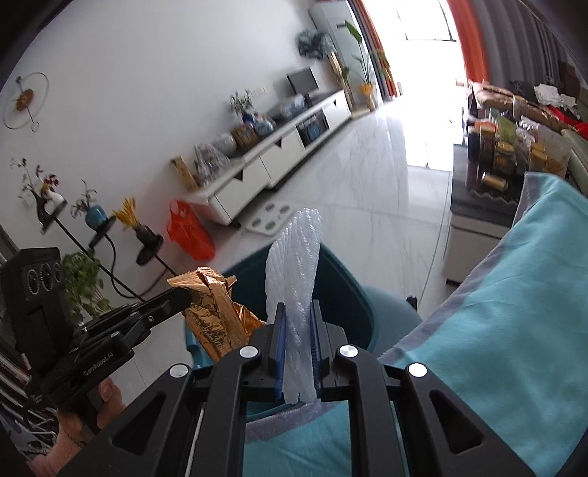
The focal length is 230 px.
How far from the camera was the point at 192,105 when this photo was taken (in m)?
1.237

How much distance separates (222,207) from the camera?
1340 mm

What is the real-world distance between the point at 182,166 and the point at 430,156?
1724 mm

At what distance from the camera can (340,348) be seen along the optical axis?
0.073 meters

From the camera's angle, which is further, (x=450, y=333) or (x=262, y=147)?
(x=262, y=147)

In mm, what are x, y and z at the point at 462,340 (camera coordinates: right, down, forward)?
(94, 48, 96)

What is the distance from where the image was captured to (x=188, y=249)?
134.7 centimetres

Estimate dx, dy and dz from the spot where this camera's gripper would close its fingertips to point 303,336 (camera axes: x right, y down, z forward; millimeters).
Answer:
(3, 3, -24)

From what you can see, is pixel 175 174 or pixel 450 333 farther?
pixel 175 174

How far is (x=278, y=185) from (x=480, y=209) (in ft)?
4.649

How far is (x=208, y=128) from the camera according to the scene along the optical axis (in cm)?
139.9

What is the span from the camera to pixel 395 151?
1482 mm

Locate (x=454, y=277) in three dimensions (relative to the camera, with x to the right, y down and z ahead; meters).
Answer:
(0.582, 0.082, 0.685)

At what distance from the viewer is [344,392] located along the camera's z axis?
0.060 meters

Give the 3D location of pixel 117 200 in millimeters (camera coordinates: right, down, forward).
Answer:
(-1145, -346, 1081)

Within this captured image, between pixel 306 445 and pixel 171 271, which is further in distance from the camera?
pixel 171 271

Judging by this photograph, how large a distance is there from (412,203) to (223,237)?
1214mm

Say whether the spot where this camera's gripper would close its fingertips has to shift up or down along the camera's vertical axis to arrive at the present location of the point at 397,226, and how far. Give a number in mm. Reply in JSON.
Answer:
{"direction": "up", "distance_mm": 174}

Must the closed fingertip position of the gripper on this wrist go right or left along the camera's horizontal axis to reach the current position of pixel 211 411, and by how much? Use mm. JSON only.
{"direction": "left", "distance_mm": 23}

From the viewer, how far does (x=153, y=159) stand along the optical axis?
3.875ft

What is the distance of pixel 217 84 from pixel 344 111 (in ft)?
4.376

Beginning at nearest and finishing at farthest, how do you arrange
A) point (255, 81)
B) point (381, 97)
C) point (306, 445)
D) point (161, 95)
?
point (306, 445) < point (161, 95) < point (255, 81) < point (381, 97)

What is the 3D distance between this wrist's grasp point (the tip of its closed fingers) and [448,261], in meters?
0.739

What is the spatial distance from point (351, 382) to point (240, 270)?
28.5 cm

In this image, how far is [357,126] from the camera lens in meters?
2.003

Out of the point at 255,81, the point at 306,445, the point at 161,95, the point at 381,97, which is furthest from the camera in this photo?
the point at 381,97

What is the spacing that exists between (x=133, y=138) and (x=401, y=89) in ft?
10.418
